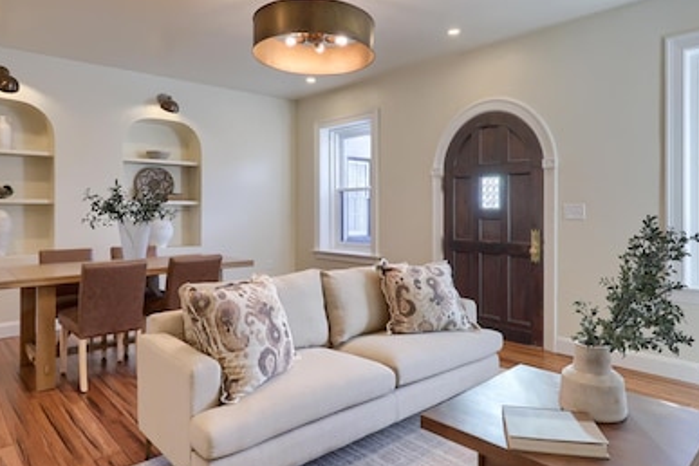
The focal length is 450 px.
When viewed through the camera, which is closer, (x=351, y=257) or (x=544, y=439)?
(x=544, y=439)

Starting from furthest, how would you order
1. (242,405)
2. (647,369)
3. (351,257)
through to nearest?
(351,257), (647,369), (242,405)

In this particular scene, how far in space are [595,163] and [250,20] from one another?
2.96 metres

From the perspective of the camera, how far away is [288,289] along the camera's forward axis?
2.57 metres

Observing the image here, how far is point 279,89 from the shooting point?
18.5 ft

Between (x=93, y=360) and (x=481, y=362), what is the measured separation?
3059mm

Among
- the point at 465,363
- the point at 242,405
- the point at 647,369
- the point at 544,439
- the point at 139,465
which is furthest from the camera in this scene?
the point at 647,369

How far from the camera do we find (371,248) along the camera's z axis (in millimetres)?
5350

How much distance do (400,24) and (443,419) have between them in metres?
3.08

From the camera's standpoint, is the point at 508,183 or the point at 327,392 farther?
the point at 508,183

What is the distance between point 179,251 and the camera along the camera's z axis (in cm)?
550

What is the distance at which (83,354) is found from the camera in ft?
10.1

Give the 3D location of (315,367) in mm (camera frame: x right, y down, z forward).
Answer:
(-160, 638, 2219)

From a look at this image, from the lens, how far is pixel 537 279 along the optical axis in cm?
388

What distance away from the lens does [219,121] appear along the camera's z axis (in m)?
5.59

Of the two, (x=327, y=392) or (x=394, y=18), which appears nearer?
(x=327, y=392)

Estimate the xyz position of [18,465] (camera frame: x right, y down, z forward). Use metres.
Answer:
(-1.56, 1.09, 2.26)

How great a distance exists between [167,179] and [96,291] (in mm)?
2732

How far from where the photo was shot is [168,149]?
5600mm

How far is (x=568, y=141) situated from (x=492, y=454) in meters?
2.89

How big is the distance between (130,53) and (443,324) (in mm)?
3858

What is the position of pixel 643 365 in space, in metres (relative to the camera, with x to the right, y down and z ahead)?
(2.16, 0.96, 3.30)

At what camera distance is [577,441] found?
1418 mm
